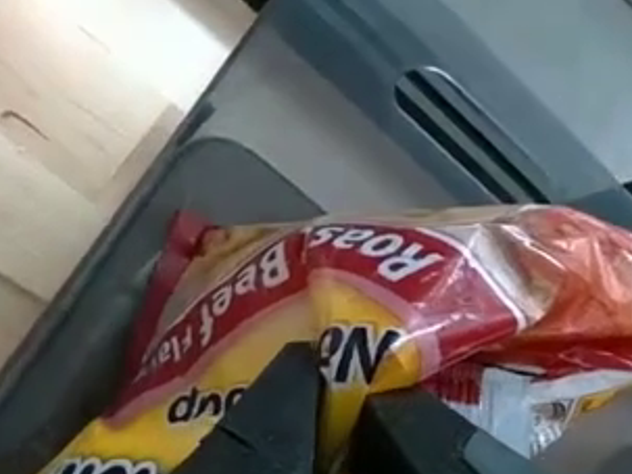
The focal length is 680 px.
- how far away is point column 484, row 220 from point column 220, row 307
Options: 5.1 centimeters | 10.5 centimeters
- 5.1 centimeters
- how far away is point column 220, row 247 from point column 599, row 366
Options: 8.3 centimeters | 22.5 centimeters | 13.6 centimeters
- 8.3 centimeters
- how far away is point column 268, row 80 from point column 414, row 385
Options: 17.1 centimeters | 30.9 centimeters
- 17.1 centimeters
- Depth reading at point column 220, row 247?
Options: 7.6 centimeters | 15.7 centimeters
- 15.7 centimeters
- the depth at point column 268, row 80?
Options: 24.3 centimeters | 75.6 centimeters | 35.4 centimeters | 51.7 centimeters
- 24.3 centimeters
